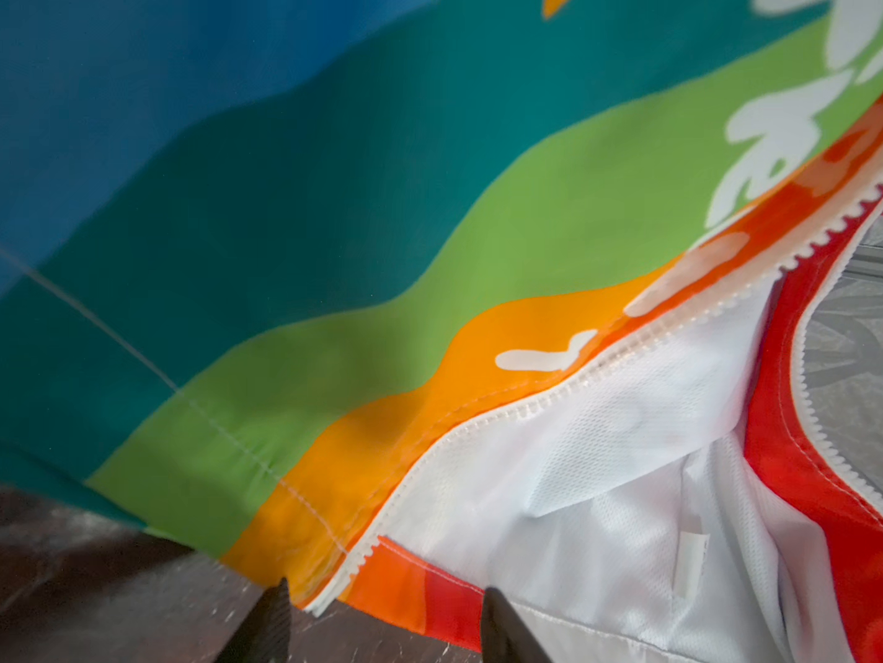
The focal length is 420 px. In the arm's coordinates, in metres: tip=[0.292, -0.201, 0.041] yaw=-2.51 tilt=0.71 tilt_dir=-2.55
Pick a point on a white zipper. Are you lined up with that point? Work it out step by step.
White zipper: at (558, 390)
Going straight down, the gripper lands at: (315, 536)
Offset right in the picture: about 0.079 m
Offset up in the picture: about 0.022 m
Picture right, in the arm's axes = (cos(yaw), sin(yaw)) = (cos(-2.51), sin(-2.51)) = (-0.807, -0.590)
Picture up, in the arm's axes = (-sin(yaw), cos(yaw)) = (0.590, -0.807)
Move = offset right * picture right + offset up * picture up = 0.079 * (-0.807, -0.590) + 0.022 * (0.590, -0.807) = (-0.051, -0.064) m
New position = tip + move = (0.292, -0.201) + (-0.051, -0.064) = (0.241, -0.265) m
Distance to move = sqrt((-0.051)^2 + (-0.064)^2) = 0.082 m
Lined up (within 0.02 m)? 0.082 >= 0.02, so no
